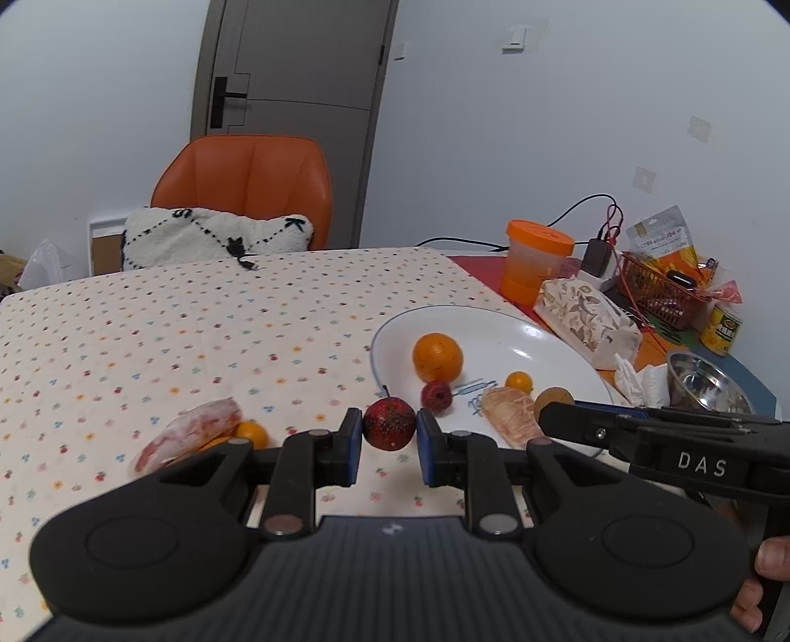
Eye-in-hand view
Q: Is the dark red fruit at (437, 395) too wide for fingers limited to a 0.04 m opening?
A: Nope
Q: relative to the dark red fruit at (437, 395), is the orange-lidded cup at (538, 248) down or up in the photo
A: Up
